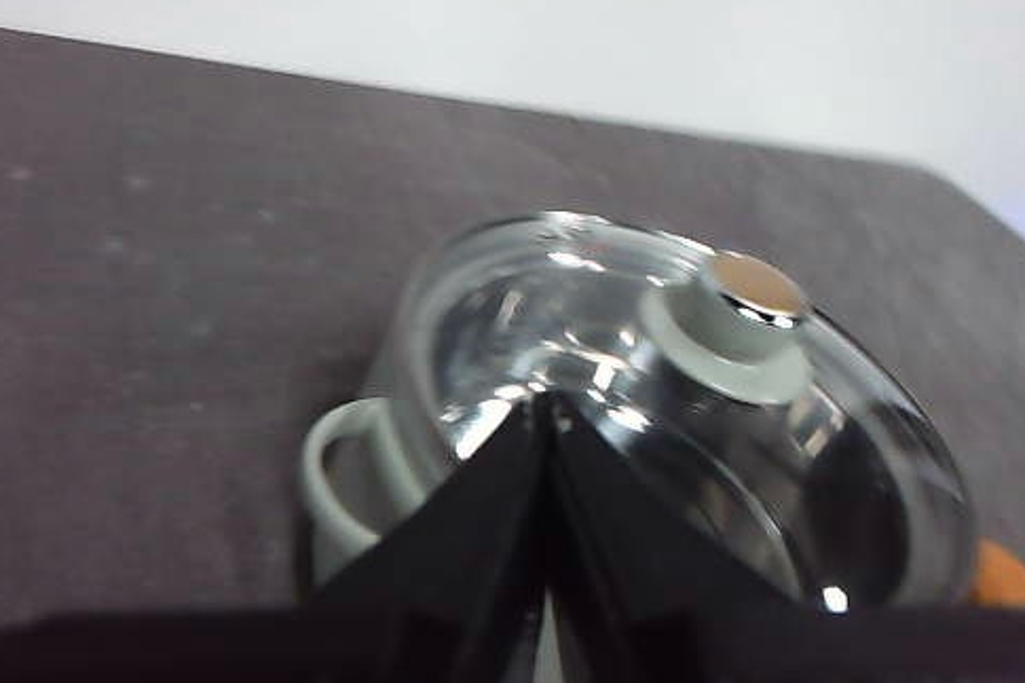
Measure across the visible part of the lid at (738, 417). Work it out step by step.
Physical size ≈ 24.0 cm
Endpoints: (399, 311), (962, 487)
Size in the image = √((962 − 399)² + (487 − 311)²) = 590 px
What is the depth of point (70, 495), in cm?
41.0
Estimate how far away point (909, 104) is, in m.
1.149
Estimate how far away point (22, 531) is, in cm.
38.9
